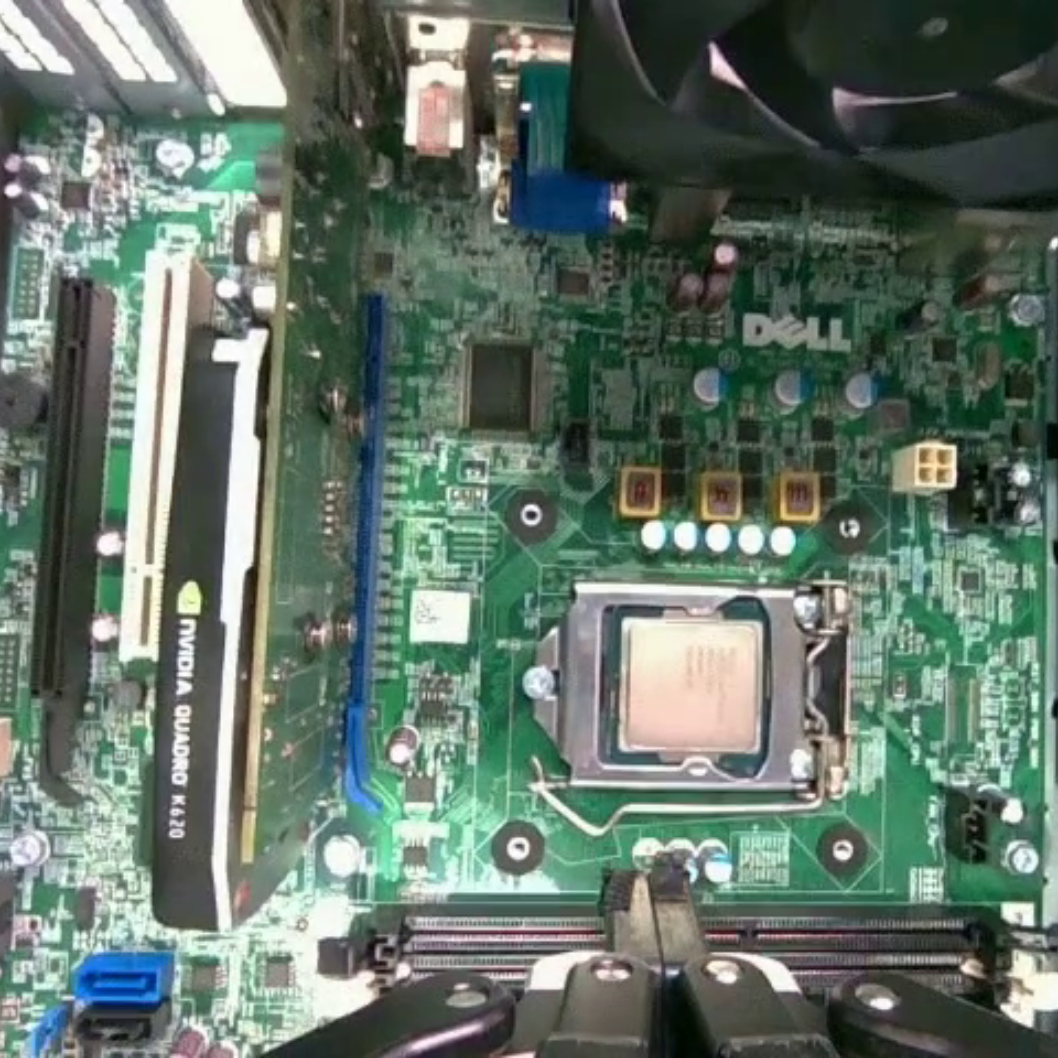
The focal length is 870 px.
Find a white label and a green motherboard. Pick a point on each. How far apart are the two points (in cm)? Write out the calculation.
White label: pixel (823, 336), depth ≈ 20.9 cm
Green motherboard: pixel (554, 430), depth ≈ 20.2 cm
Difference across the image ≈ 6.9 cm
Depth difference = 20.9 - 20.2 = 0.7 cm
Total distance = √(difference across the image² + depth difference²) = √(6.9² + 0.7²) = 6.9 cm
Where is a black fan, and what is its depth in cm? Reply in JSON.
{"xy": [970, 142], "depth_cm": 14.9}
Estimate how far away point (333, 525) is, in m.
0.163
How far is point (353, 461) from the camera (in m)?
0.177
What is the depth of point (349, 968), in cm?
17.3
